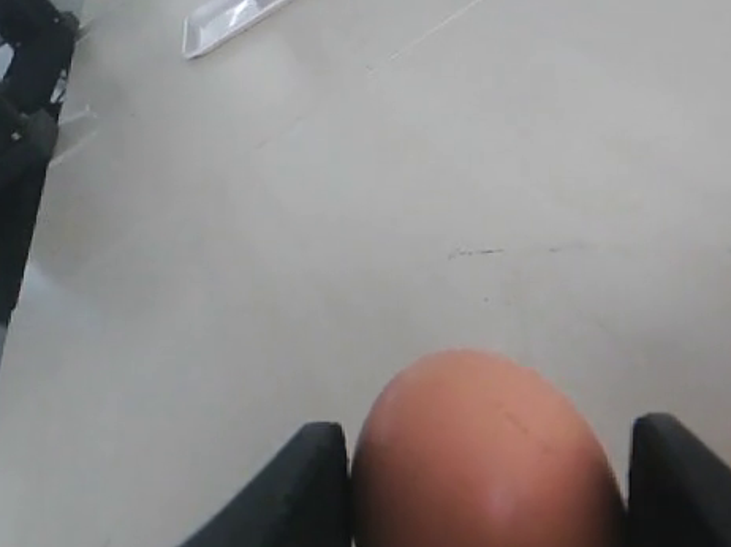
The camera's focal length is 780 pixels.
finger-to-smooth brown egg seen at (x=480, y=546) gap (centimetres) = 2.0
